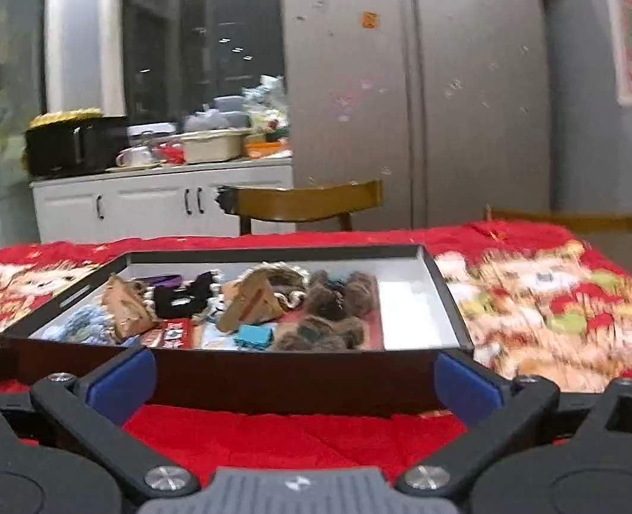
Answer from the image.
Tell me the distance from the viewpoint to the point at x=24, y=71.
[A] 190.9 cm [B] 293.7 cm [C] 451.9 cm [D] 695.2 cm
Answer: A
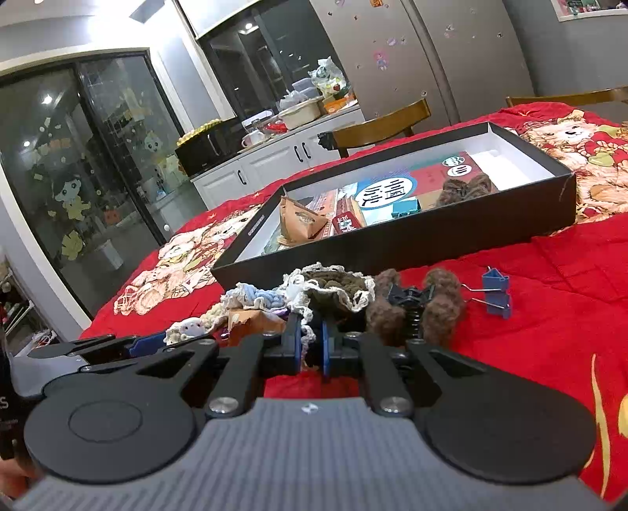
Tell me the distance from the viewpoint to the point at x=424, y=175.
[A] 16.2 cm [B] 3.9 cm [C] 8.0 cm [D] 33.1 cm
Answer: D
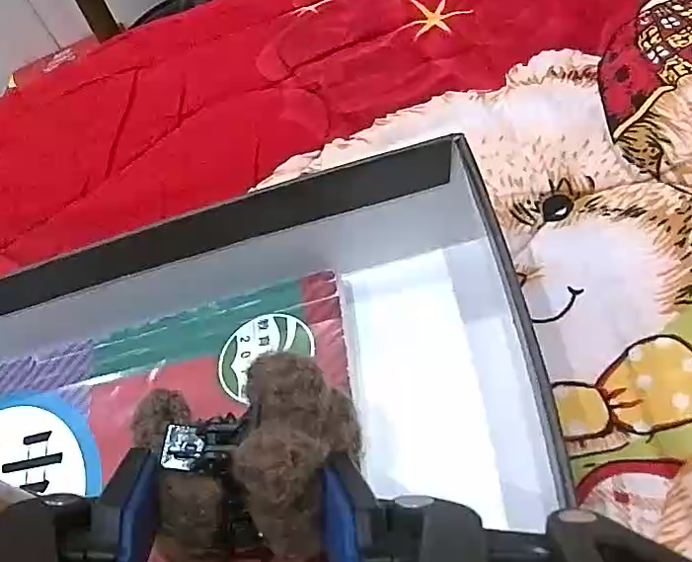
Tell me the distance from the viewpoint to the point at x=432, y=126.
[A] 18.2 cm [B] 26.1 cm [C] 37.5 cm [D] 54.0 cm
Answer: B
